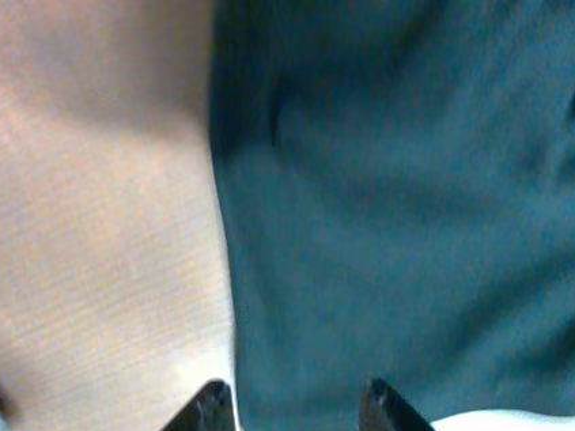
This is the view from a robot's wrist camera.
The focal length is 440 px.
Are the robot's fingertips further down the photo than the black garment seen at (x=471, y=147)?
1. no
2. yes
2
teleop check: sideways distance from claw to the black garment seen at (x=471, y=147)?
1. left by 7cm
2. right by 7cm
2
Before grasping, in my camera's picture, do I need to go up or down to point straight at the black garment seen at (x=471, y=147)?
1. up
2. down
1
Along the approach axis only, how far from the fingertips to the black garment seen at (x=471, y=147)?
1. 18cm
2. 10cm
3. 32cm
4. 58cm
2
